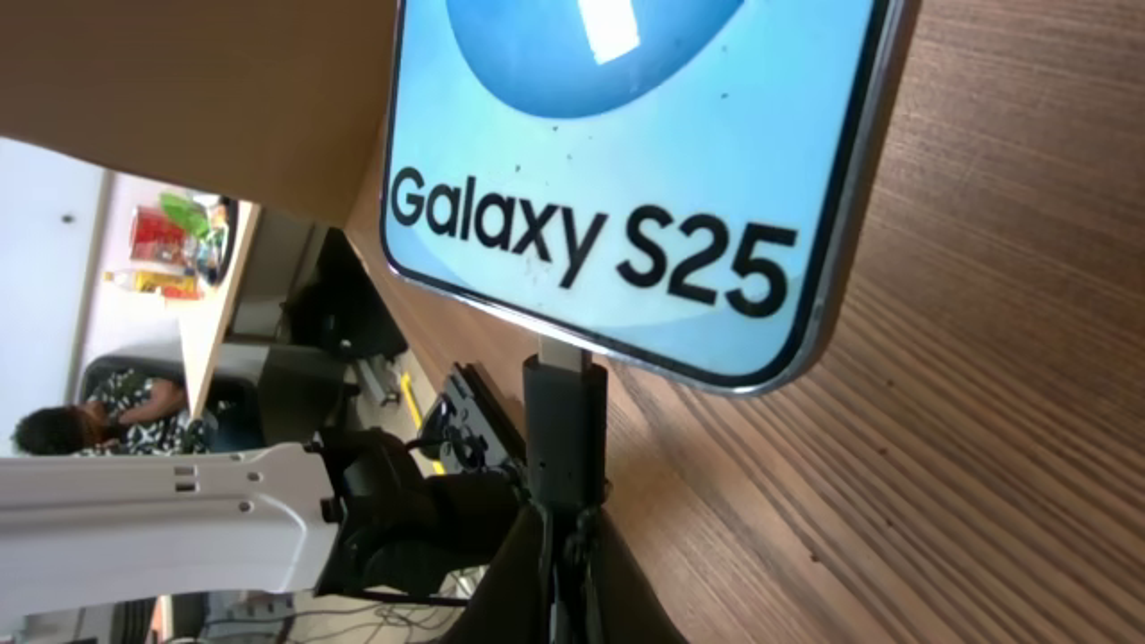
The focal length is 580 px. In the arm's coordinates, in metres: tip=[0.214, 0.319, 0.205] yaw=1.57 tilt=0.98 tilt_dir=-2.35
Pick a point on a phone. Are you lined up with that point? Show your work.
Phone: pixel (634, 142)
Where the gripper would land if lowered straight down: (946, 477)
Offset right in the picture ≈ 0.035 m, after correcting for the viewing angle (in raw pixels, the point is left of the landing spot)
Offset up in the picture ≈ 0.047 m
Picture right, in the arm's axes = (cos(yaw), sin(yaw)) = (cos(1.57), sin(1.57)) = (0.001, 1.000)
Picture up, in the arm's axes = (-sin(yaw), cos(yaw)) = (-1.000, 0.001)
Move = offset right × picture right + offset up × picture up = 0.035 × (0.001, 1.000) + 0.047 × (-1.000, 0.001) = (-0.047, 0.035) m
Target = tip + move = (0.214, 0.319) + (-0.047, 0.035) = (0.167, 0.354) m
Distance to move = √((-0.047)² + 0.035²) = 0.059 m
Lined up (within 0.02 m)? 0.059 ≥ 0.02, so no
